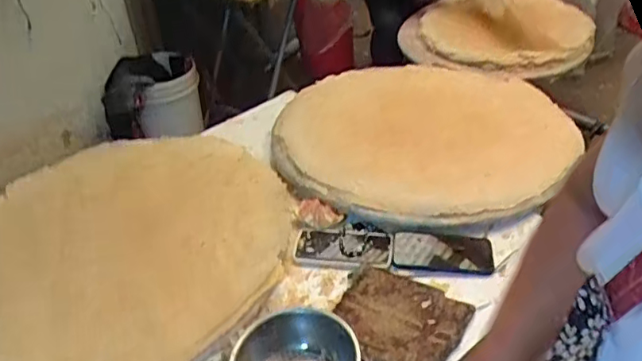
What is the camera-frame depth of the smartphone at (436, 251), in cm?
94.2
